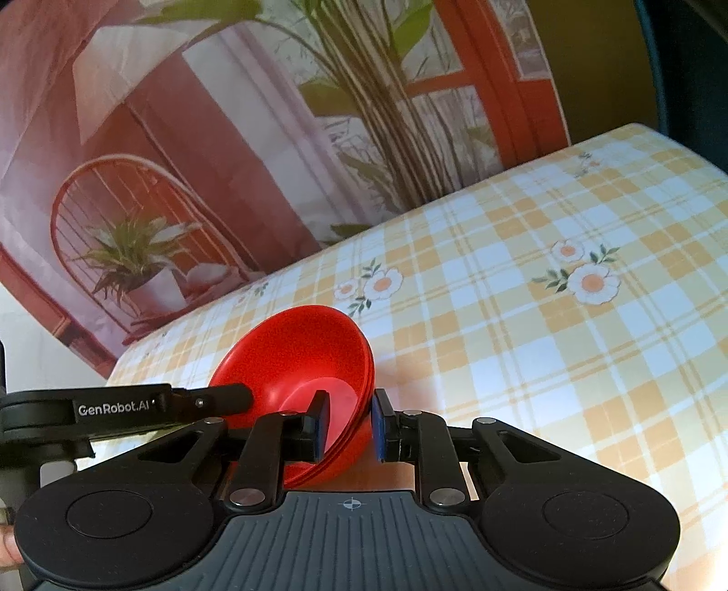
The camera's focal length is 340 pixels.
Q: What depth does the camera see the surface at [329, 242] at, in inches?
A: about 20.0 in
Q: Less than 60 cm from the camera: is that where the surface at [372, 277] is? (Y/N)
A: Y
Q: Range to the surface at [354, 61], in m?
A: about 0.307 m
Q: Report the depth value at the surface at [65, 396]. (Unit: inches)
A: about 3.9 in
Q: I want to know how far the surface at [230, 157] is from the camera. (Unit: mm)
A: about 405 mm
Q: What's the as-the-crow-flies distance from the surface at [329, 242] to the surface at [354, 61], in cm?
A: about 27.1 cm
